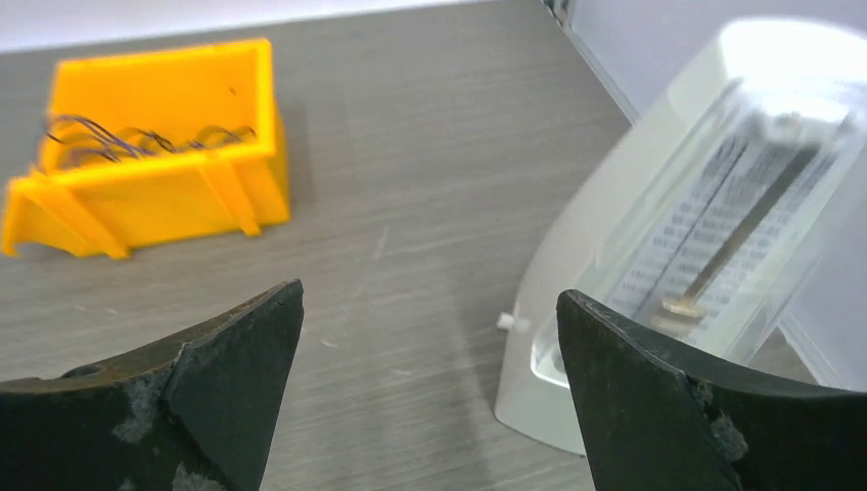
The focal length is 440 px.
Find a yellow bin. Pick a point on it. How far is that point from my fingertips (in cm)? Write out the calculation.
Where the fingertips would meet: at (426, 297), depth ≈ 14.9 cm
Yellow bin: at (103, 207), depth ≈ 26.1 cm
Ahead = object depth - fingertip depth = 26.1 - 14.9 = 11.2 cm
Right of the fingertips ≈ -19.6 cm
Down from the fingertips ≈ -4.1 cm
Total distance = sqrt(ahead^2 + right^2 + down^2) = sqrt(11.2^2 + (-19.6)^2 + (-4.1)^2) = 22.9 cm
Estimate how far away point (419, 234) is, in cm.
31.9
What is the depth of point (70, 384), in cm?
6.4
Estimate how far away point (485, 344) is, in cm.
27.3
